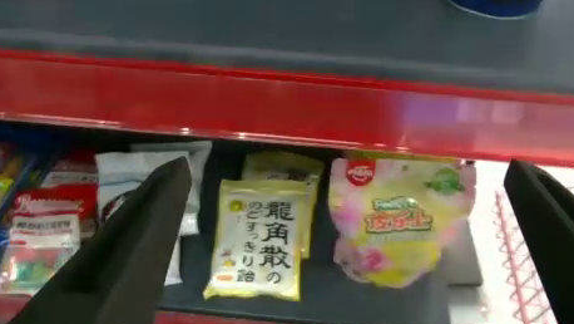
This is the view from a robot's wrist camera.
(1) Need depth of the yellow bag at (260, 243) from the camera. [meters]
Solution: 0.602 m
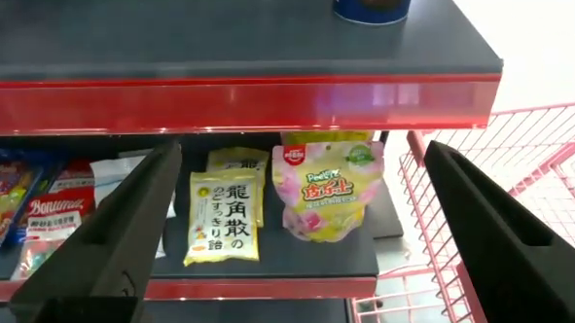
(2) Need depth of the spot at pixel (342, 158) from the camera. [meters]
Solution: 0.499 m
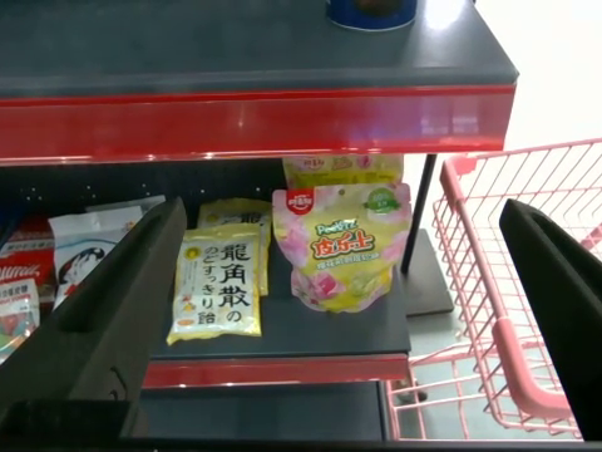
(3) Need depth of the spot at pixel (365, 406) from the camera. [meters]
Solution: 0.877 m
